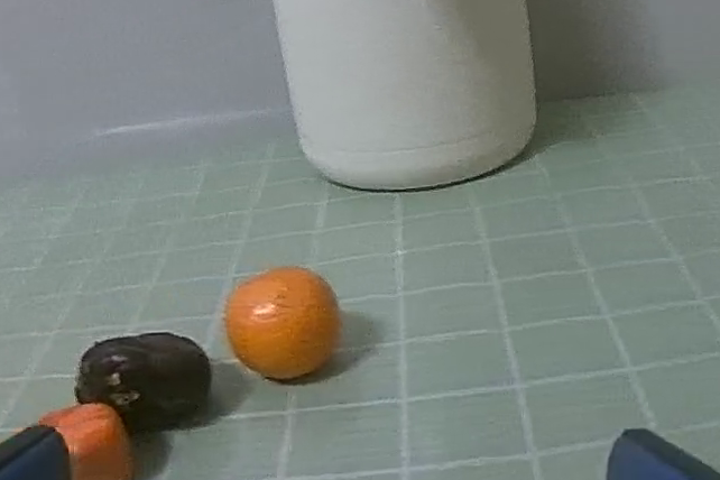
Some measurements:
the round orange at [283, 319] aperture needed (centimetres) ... 3.7
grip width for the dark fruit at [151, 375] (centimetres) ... 4.3
